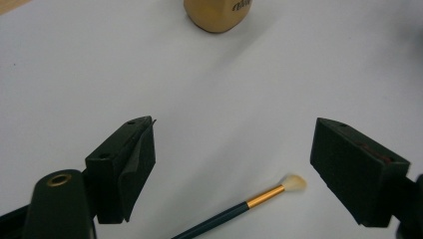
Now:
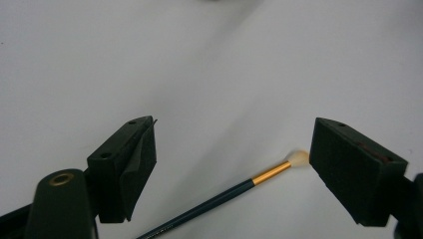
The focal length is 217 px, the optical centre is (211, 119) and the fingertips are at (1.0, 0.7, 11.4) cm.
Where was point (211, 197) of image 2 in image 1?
[204, 220]
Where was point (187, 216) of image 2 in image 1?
[181, 238]
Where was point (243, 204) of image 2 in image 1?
[239, 227]
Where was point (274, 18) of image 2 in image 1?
[271, 50]
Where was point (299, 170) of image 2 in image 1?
[293, 194]
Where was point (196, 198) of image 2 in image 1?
[189, 220]
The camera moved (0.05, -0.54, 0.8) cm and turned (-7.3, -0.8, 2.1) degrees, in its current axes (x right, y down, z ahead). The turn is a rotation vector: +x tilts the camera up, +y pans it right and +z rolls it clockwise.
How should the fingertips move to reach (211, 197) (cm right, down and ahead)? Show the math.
Match in image 1: (204, 220)
Lens distortion: small
With the camera's turn undone = (204, 220) rotated by (7.3, 0.8, -2.1) degrees = (210, 188)
Parallax in y = 188 - 197 = -9 px, too small to triangulate
Depth by eye ≈ 17.5 cm
Right of the camera = (x - centre x) · depth / focal length = (211 - 211) · 17.5 / 217 = 0.0 cm
Down from the camera = (y - centre y) · depth / focal length = (197 - 119) · 17.5 / 217 = 6.3 cm
From the fingertips = (right, down, depth) - fingertips = (0.0, 6.3, 17.5) - (1.0, 0.7, 11.4) = (-1.0, 5.6, 6.1) cm
If I closed now, would that point be between the fingertips? no
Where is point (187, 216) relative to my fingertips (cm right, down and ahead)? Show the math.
Match in image 1: (181, 238)
Lens distortion: small
With the camera's turn undone = (181, 238) rotated by (7.3, 0.8, -2.1) degrees = (189, 205)
Parallax in y = 205 - 216 = -11 px
Pixels from centre = 205 - 119 = 86 px
Depth = (focal length · move down - pixels from centre · move ahead) / parallax = (217 · (-0.54) - 86 · 0.8) / (-11) = (-117.18 - 68.8) / (-11) = -185.98 / (-11) = 16.9 cm
Right of the camera = (x - centre x) · depth / focal length = (187 - 211) · 16.9 / 217 = -1.9 cm
Down from the camera = (y - centre y) · depth / focal length = (216 - 119) · 16.9 / 217 = 7.6 cm
From the fingertips = (right, down, depth) - fingertips = (-1.9, 7.6, 16.9) - (1.0, 0.7, 11.4) = (-2.9, 6.9, 5.5) cm
If I closed now, would that point be between the fingertips? no
